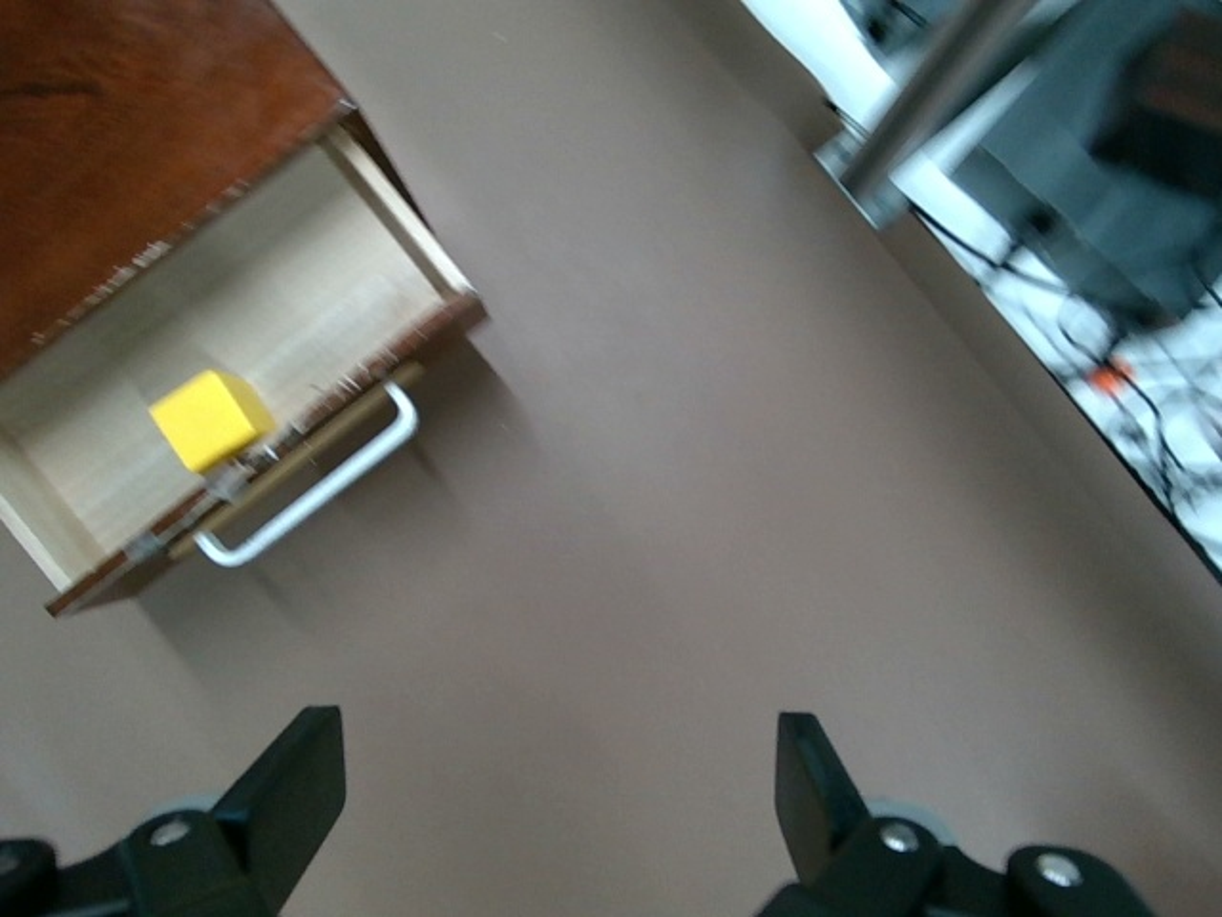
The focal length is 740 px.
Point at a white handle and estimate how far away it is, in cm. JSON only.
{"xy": [401, 430], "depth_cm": 49.3}
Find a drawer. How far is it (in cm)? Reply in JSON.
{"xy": [316, 291], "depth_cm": 51.9}
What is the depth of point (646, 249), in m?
0.657
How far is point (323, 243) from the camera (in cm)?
52.1
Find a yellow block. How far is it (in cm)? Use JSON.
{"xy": [214, 415], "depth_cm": 46.5}
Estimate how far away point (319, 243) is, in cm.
52.1
